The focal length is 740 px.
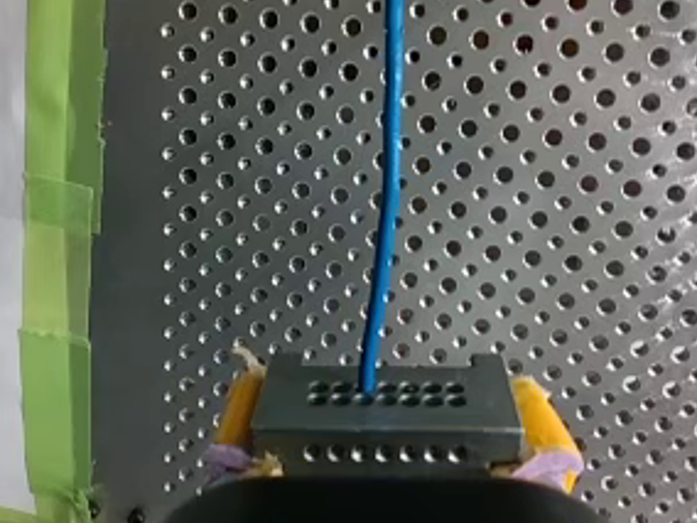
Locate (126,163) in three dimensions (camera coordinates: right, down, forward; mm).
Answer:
(-115, -51, 393)

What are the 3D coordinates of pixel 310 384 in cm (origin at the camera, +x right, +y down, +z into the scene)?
(-0.6, 2.1, 12.4)

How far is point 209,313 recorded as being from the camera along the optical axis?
40.9cm

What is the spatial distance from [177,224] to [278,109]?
84mm

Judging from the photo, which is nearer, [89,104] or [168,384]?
[89,104]

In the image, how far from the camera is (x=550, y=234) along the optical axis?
363 millimetres

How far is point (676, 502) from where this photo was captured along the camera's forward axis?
1.283ft

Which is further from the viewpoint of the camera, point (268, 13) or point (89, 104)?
point (89, 104)

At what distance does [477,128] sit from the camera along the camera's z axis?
13.97 inches

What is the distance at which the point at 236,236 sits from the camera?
15.48 inches

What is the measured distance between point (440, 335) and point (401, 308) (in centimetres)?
2.5

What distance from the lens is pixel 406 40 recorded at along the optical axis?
13.75 inches

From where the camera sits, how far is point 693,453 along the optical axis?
38.2 centimetres

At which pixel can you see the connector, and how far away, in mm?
(396,426), 113 mm

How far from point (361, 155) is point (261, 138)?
5.2 centimetres

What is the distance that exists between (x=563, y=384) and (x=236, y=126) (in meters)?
0.21

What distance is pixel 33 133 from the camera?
1.304 feet

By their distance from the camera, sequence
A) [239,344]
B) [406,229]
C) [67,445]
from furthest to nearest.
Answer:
[67,445] > [239,344] > [406,229]
